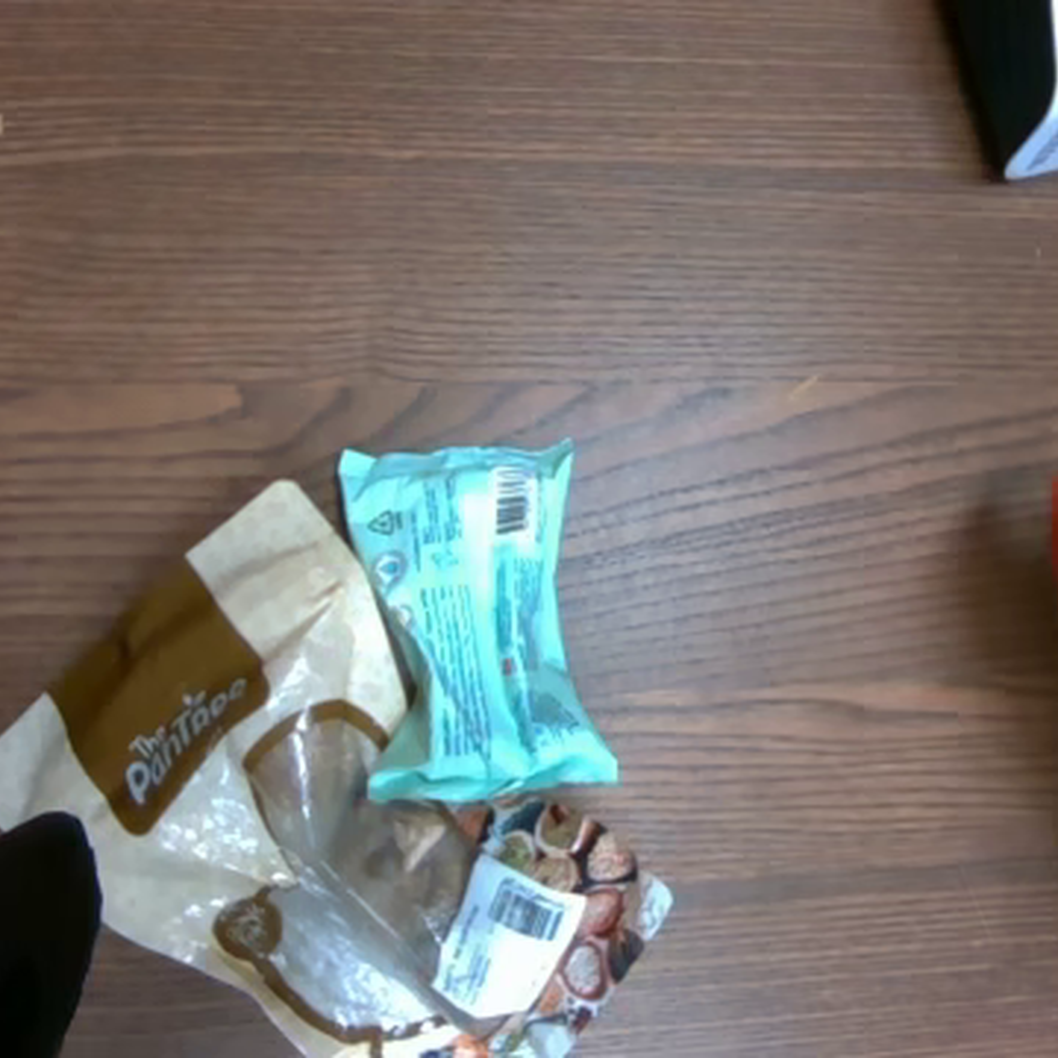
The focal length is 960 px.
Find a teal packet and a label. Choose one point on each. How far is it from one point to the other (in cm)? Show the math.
Teal packet: pixel (454, 512), depth ≈ 33.5 cm
Label: pixel (512, 930), depth ≈ 30.5 cm
Gap in the image plane ≈ 13.6 cm
Depth gap = 33.5 − 30.5 = 3.0 cm
Total distance = √(gap in the image plane² + depth gap²) = √(13.6² + 3.0²) = 13.9 cm
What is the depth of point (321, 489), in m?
0.35
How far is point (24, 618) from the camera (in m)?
0.33
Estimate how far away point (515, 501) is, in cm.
34.1
